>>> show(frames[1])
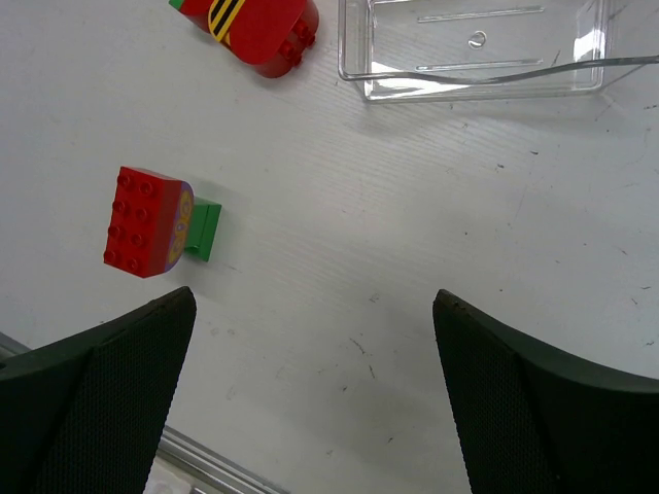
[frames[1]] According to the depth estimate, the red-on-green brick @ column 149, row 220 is 245 mm from the camera.
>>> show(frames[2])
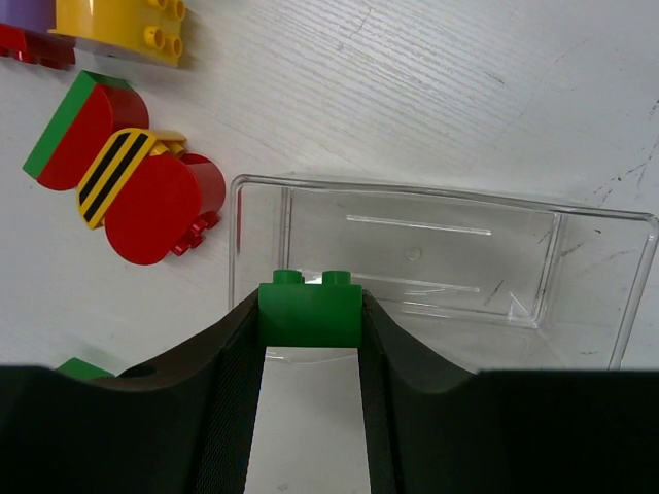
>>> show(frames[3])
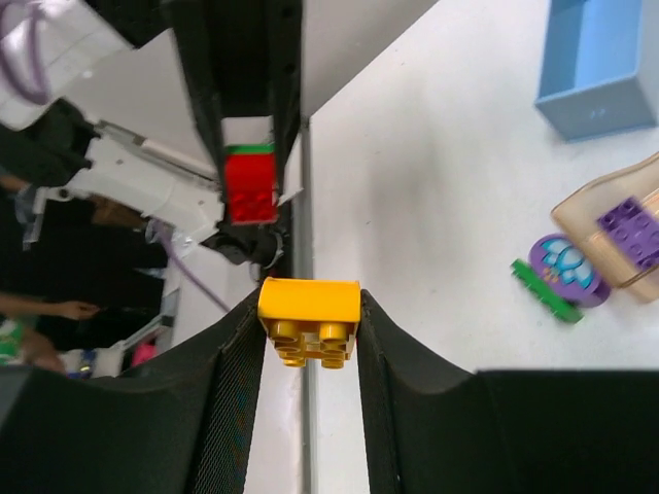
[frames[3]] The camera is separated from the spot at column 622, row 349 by 308 mm.
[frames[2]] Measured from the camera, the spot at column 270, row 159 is 220 mm away.
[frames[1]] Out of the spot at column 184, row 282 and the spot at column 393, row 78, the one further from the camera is the spot at column 184, row 282.
